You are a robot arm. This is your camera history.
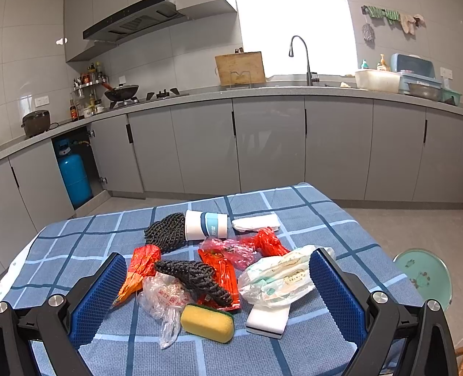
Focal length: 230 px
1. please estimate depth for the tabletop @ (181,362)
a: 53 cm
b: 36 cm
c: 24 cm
c
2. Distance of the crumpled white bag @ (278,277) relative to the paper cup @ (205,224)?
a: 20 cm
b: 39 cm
a
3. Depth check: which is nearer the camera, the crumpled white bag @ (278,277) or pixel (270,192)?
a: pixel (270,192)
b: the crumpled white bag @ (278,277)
b
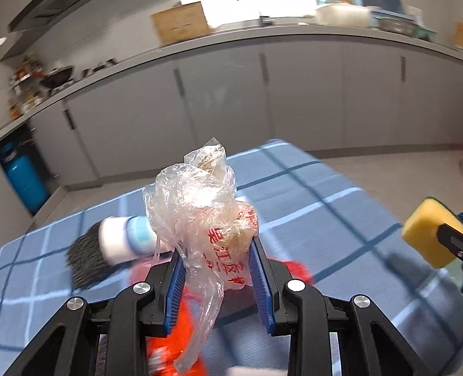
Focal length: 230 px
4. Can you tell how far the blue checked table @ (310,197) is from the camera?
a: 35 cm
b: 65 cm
a
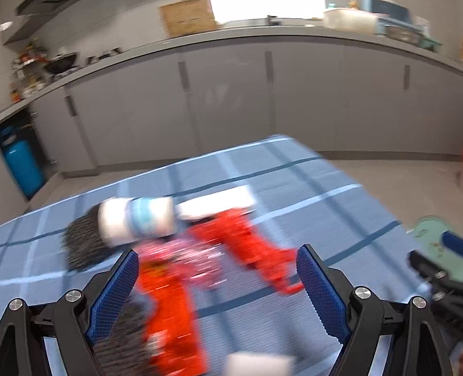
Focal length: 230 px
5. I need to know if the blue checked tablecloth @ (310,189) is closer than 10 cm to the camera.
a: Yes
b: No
b
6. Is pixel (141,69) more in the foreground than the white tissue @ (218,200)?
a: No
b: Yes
a
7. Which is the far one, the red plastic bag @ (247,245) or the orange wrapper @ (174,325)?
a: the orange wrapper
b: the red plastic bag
b
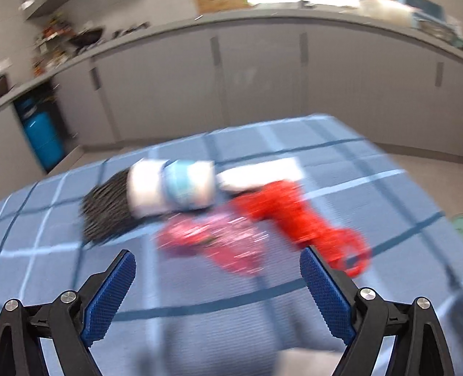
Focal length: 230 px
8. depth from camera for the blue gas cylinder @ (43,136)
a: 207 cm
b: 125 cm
b
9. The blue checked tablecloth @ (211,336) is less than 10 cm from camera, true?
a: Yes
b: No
b
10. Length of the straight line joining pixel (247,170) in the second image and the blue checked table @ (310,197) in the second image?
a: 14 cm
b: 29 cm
a
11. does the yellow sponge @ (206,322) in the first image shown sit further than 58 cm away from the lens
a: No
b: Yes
a
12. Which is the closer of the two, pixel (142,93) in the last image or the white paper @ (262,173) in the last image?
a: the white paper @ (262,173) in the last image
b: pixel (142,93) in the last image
a
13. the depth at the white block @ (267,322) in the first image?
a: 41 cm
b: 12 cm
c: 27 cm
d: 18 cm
c
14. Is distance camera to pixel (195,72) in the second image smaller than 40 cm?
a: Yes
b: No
b
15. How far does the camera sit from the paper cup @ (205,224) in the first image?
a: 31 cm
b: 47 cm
b
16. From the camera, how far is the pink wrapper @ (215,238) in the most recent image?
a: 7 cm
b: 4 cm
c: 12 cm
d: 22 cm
d
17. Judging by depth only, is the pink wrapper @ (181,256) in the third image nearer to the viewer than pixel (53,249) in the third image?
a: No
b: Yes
b
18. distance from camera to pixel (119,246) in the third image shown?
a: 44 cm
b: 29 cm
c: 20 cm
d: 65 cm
b
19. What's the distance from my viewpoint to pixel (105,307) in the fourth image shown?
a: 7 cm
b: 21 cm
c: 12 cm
a
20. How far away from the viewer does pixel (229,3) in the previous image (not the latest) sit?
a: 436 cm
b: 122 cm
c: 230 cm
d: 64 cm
b
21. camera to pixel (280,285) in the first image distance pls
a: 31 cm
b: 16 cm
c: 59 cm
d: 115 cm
a
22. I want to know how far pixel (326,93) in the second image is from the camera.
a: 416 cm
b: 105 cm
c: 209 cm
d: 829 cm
b
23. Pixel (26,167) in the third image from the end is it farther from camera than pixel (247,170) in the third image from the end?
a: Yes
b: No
a
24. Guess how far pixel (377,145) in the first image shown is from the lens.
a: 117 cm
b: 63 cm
a
